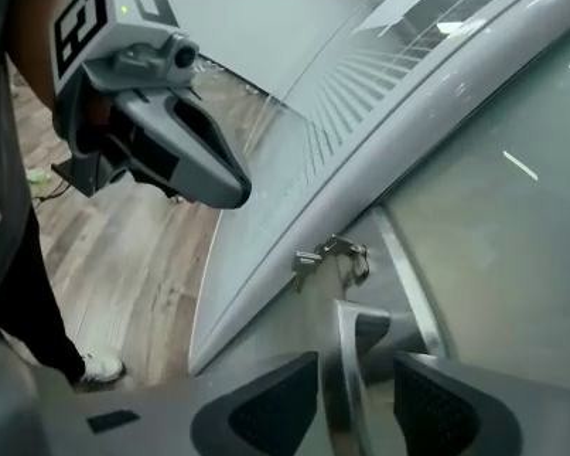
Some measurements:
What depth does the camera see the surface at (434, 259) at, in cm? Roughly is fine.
The surface at (434, 259) sits 14 centimetres from the camera.
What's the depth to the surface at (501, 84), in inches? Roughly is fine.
From where the picture was taken, the surface at (501, 84) is about 4 inches away.
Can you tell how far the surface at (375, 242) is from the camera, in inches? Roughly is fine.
The camera is separated from the surface at (375, 242) by 7 inches.
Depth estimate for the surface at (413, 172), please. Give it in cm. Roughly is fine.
The surface at (413, 172) is at a depth of 19 centimetres.
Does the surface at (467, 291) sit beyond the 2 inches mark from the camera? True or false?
True.
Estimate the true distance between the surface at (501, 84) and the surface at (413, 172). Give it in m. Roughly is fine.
A straight line from the surface at (501, 84) to the surface at (413, 172) would be 0.12 metres long.
